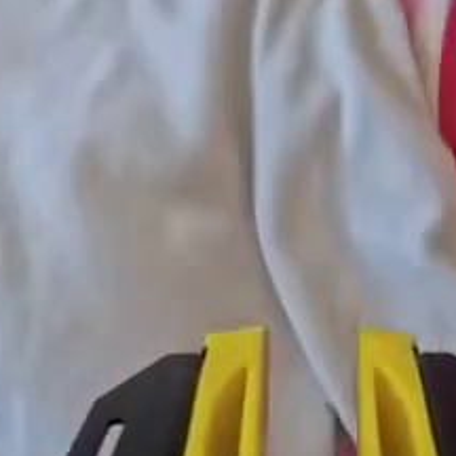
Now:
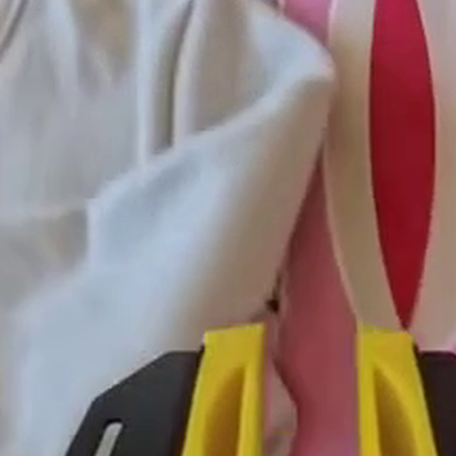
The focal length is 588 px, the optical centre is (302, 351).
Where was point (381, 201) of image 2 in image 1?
[449, 143]
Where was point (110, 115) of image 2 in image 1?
[270, 78]
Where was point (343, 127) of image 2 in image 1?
[426, 98]
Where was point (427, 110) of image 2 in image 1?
out of view
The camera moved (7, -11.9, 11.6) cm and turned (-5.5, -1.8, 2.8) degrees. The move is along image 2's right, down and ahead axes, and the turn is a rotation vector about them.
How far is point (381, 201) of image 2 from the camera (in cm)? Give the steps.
In image 1: (449, 143)
Lens distortion: too large to triangulate
Depth by eye ≈ 24.7 cm
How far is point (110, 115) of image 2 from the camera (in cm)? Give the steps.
In image 1: (270, 78)
Lens distortion: too large to triangulate
Depth by eye ≈ 26.2 cm
